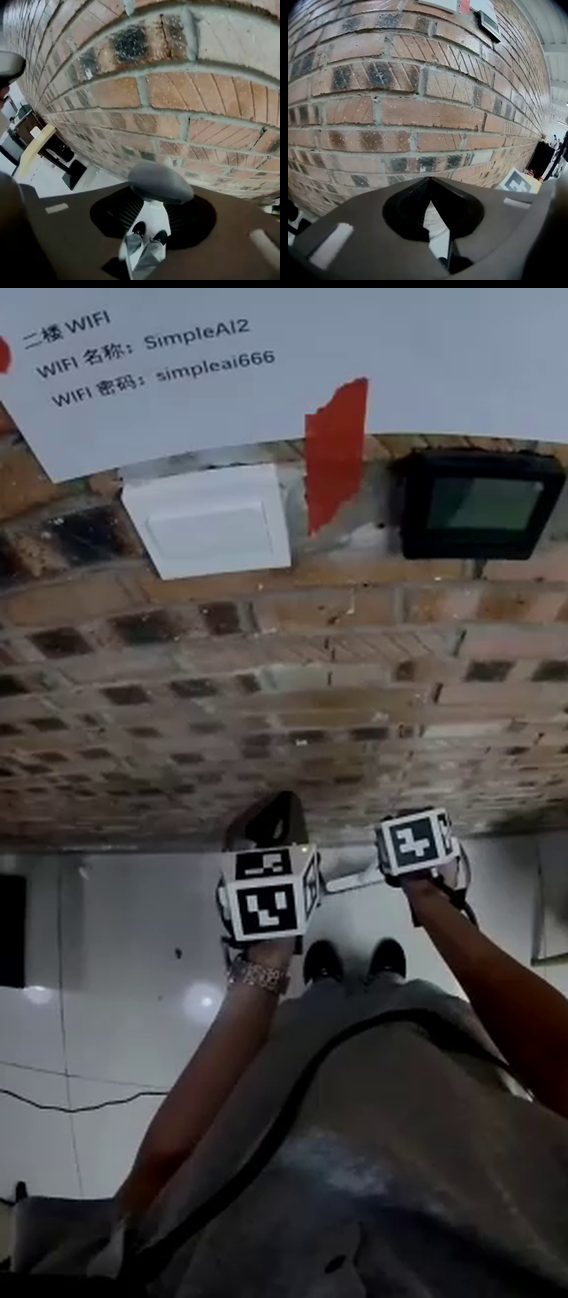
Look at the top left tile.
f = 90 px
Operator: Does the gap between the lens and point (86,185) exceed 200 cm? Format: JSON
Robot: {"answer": false}
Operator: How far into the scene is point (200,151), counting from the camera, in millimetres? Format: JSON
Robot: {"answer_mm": 142}
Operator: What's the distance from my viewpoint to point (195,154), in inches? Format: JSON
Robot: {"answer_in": 6.1}
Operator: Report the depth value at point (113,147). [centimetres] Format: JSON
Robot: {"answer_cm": 31.9}
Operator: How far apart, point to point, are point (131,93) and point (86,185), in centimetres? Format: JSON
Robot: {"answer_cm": 134.3}
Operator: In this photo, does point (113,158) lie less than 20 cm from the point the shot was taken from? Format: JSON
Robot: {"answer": false}
